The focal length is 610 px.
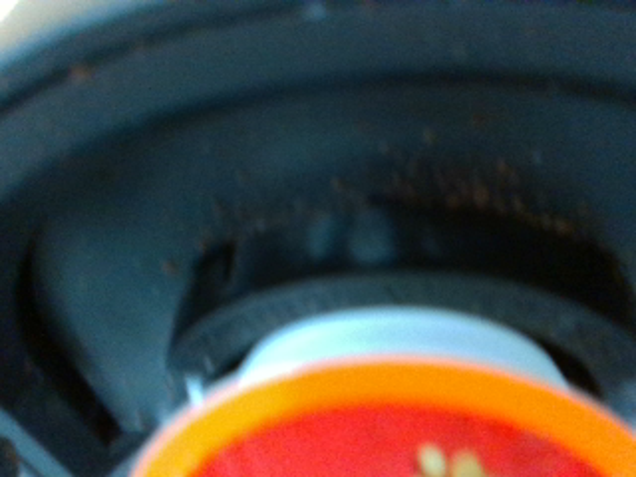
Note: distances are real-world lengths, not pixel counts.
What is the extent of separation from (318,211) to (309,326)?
0.012 m

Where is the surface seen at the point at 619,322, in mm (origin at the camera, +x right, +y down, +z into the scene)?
(29, 8, 61)

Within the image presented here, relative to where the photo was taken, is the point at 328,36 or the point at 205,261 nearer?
the point at 328,36

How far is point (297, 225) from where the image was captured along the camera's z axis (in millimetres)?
62

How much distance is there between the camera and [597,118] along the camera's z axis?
0.050 metres

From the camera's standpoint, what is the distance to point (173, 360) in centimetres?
7.0

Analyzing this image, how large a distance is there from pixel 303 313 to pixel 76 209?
25mm

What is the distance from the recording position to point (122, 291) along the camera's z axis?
74 millimetres

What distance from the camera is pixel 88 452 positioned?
0.099m

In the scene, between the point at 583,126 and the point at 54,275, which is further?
the point at 54,275

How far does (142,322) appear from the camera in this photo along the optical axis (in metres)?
0.080

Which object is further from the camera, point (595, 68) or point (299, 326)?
point (299, 326)

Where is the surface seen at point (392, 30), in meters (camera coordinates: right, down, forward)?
(0.004, -0.012, 0.036)

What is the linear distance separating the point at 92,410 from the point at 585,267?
7.6 centimetres

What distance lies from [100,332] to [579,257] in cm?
6.0

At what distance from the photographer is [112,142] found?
0.150 feet

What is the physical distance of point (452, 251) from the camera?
0.188 ft

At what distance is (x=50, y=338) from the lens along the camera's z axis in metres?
0.082

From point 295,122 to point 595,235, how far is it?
0.107 ft

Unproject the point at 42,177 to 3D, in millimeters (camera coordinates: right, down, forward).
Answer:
(-23, -5, 50)
